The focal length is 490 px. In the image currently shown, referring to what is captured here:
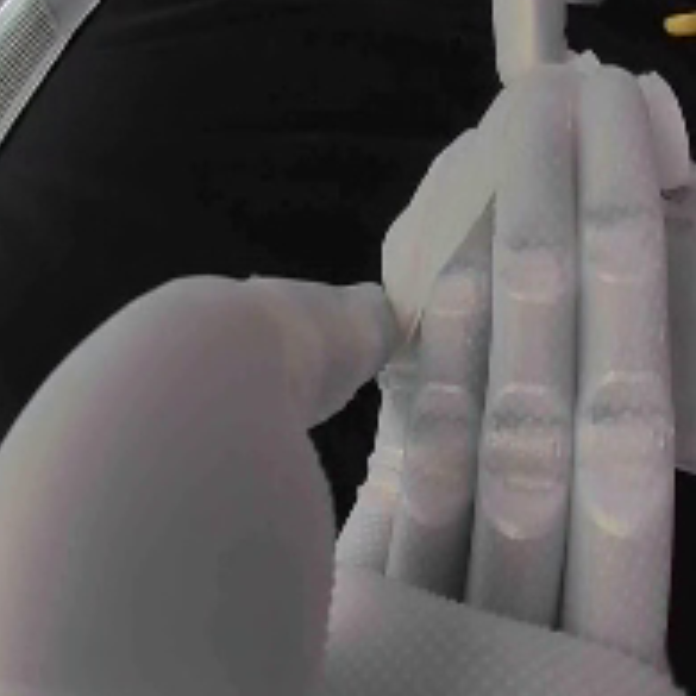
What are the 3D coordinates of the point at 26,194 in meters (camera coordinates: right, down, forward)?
(-0.729, -0.286, 0.930)

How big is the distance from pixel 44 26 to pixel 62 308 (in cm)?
79.7

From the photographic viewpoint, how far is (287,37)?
93.7 cm

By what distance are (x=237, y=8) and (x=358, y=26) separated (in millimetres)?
326

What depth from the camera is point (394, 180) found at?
75.9cm

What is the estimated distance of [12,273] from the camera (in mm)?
852

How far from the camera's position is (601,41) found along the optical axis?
2.561 feet

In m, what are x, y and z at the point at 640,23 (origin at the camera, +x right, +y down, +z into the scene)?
(0.591, -0.503, 0.787)

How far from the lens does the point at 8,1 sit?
3.218 feet

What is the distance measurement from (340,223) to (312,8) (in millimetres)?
483

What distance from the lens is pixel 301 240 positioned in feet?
2.47

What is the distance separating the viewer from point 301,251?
745mm

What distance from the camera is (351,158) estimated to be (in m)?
0.79

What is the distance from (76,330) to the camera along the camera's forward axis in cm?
76.8

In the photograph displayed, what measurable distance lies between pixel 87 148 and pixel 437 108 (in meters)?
0.75

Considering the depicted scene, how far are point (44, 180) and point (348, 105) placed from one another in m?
0.69

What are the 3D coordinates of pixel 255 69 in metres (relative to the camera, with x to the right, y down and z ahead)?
(-0.183, -0.460, 0.921)

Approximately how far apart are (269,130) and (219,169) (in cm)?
10.9
